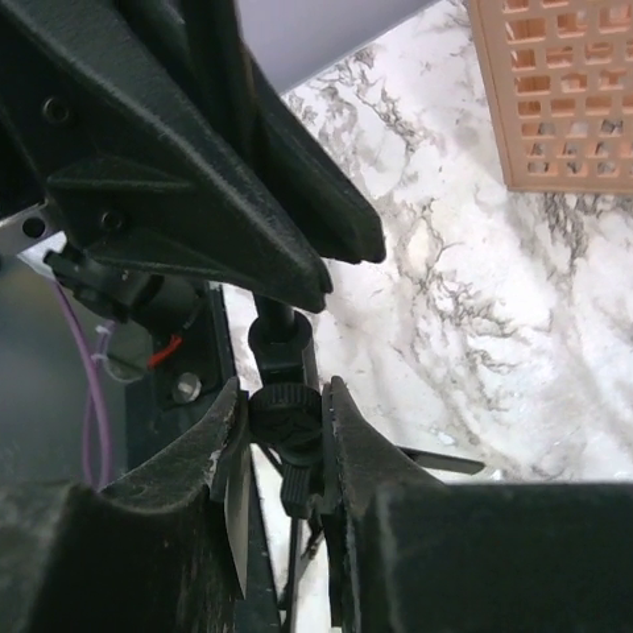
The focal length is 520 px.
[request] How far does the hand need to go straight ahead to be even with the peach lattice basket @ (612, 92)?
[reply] 0.222 m
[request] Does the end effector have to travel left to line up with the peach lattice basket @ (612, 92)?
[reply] No
